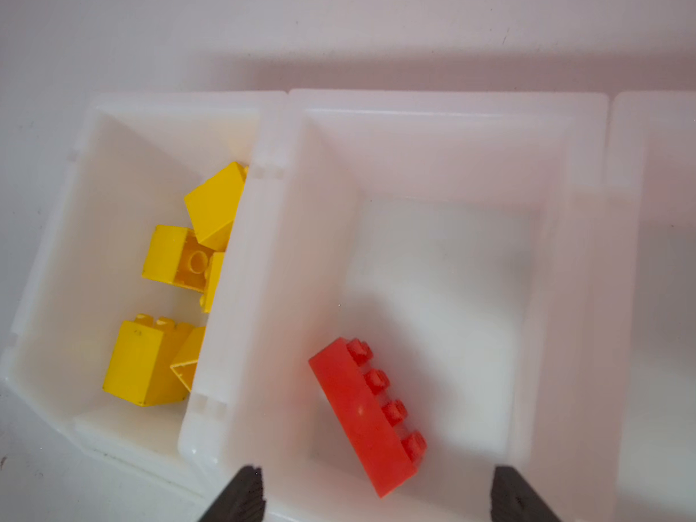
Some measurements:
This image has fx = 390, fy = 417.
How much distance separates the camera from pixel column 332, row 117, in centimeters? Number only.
16.0
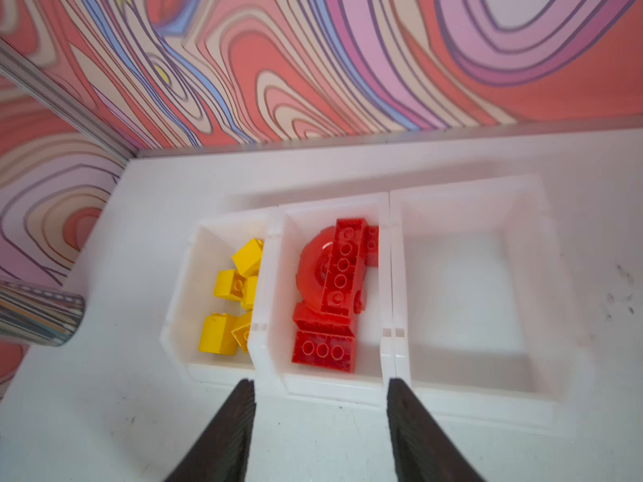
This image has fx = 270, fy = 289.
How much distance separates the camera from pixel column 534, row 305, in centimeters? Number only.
22.5
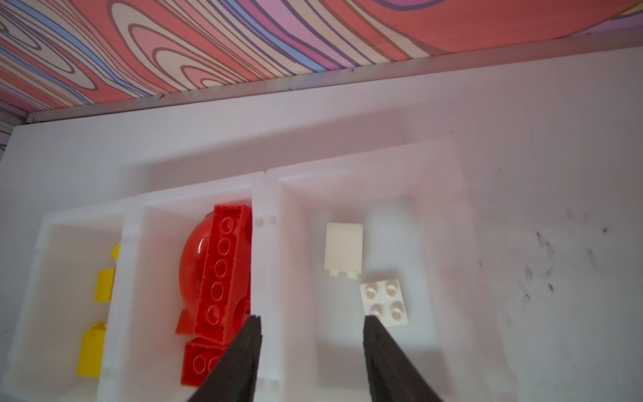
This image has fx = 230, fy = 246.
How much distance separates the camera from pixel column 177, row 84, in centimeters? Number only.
34.4
